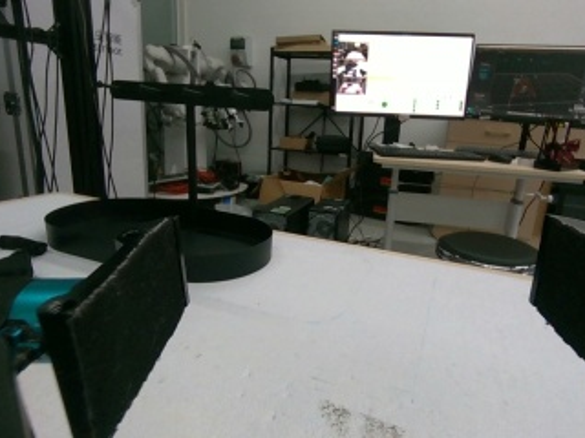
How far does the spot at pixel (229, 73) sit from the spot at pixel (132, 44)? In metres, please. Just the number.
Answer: 0.990
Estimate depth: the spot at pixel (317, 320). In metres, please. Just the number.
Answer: 0.340
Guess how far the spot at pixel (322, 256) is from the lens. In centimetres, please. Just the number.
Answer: 48.5
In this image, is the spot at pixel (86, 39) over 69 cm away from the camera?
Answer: Yes
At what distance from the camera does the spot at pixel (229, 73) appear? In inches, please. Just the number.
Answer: 134.4
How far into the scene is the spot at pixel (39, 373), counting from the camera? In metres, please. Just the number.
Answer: 0.265
